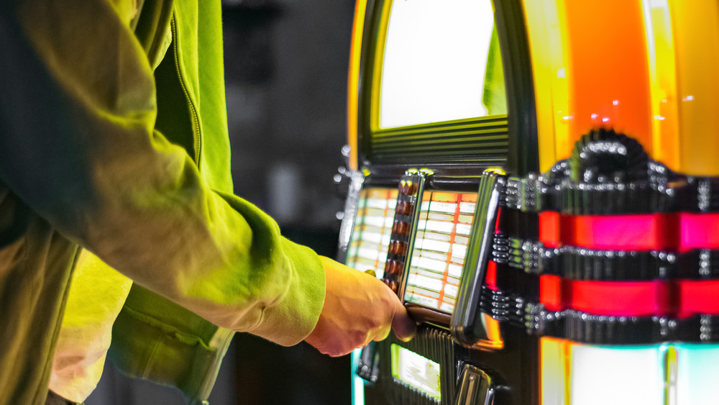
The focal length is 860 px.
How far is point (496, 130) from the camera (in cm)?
97.2
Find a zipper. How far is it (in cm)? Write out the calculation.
Location: (185, 91)
Opposite edges: (172, 14), (198, 169)
Size in pixels = √((198 − 172)² + (169 − 14)²) = 157 px
Physical size ≈ 17.6 cm
Distance = focal length × physical size / size in pixels = 860 × 17.6 / 157 = 96.4 cm
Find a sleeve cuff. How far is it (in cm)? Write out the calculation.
Location: (296, 298)
Opposite edges: (282, 344), (310, 249)
Size in pixels = √((310 − 282)² + (344 − 249)²) = 99 px
Physical size ≈ 10.1 cm
Distance = focal length × physical size / size in pixels = 860 × 10.1 / 99 = 87.7 cm
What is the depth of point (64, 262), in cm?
77.7
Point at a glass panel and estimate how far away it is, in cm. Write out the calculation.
Location: (440, 249)
Opposite edges: (427, 306), (451, 193)
Size in pixels = √((451 − 427)² + (306 − 193)²) = 116 px
Physical size ≈ 14.4 cm
Distance = focal length × physical size / size in pixels = 860 × 14.4 / 116 = 106.8 cm
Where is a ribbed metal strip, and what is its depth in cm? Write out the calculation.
Location: (444, 141)
Opposite edges: (371, 147), (506, 137)
Size in pixels = √((506 − 371)² + (147 − 137)²) = 135 px
Physical size ≈ 17.1 cm
Distance = focal length × physical size / size in pixels = 860 × 17.1 / 135 = 108.9 cm
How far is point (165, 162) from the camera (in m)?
0.743
